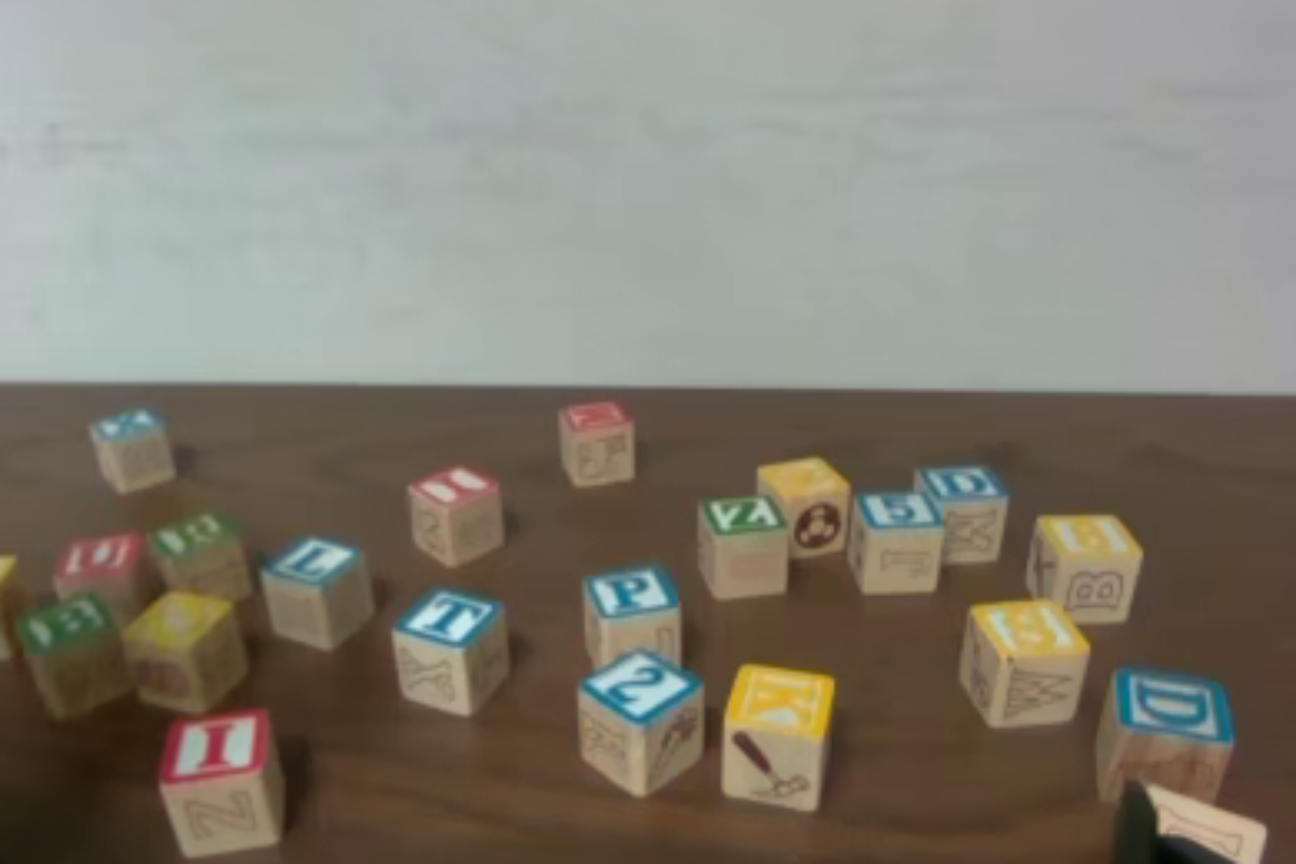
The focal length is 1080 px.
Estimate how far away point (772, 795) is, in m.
0.34
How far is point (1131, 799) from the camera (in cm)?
31.0
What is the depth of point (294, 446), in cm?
58.0
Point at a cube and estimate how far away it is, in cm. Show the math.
Location: (220, 775)
Edge pixels: (211, 720), (232, 851)
Size in pixels = sqrt((232 - 211)^2 + (851 - 720)^2) = 133 px
Real size: about 4.0 cm
Distance from the camera = focal length * real size / size in pixels = 1080 * 4.0 / 133 = 32.5 cm
